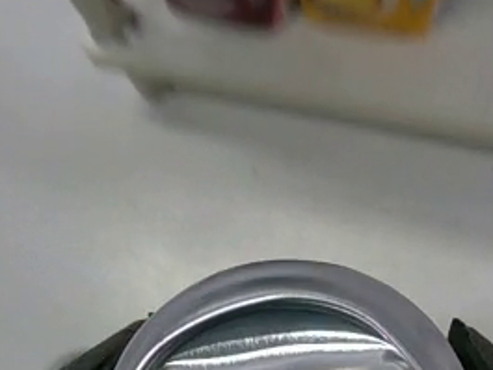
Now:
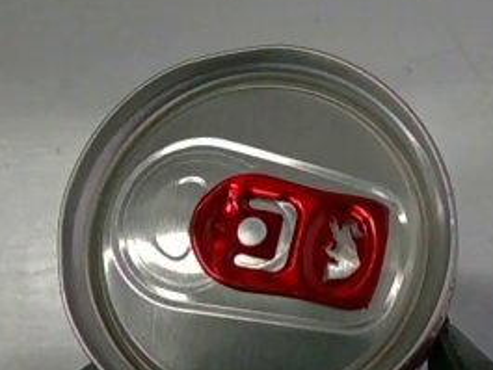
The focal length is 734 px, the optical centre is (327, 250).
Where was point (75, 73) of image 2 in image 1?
[386, 191]
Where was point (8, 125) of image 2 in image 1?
[337, 210]
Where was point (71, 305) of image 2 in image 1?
moved
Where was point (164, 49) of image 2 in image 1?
[444, 194]
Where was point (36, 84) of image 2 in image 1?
[360, 191]
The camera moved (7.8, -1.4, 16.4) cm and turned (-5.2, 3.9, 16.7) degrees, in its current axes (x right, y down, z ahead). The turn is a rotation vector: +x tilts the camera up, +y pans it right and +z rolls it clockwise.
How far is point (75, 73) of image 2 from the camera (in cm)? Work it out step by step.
Match in image 1: (386, 191)
Lens distortion: small
Corrected for the turn = (386, 191) rotated by (5.2, -3.9, -16.7) degrees = (308, 117)
Parallax in x = 308 − 75 = 233 px
Pixels from centre = 308 − 327 = -19 px
Depth = (focal length × move right − pixels from centre × move ahead) / parallax = (734 × 7.8 − (-19) × 16.4) / 233 = (5725.2 − (-311.6)) / 233 = 6036.8 / 233 = 25.9 cm
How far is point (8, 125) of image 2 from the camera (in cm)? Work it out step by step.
Match in image 1: (337, 210)
Lens distortion: small
Corrected for the turn = (337, 210) rotated by (5.2, -3.9, -16.7) degrees = (266, 150)
Parallax in x = 266 − 8 = 258 px
Pixels from centre = 266 − 327 = -61 px
Depth = (focal length × move right − pixels from centre × move ahead) / parallax = (734 × 7.8 − (-61) × 16.4) / 258 = (5725.2 − (-1000.4)) / 258 = 6725.6 / 258 = 26.1 cm
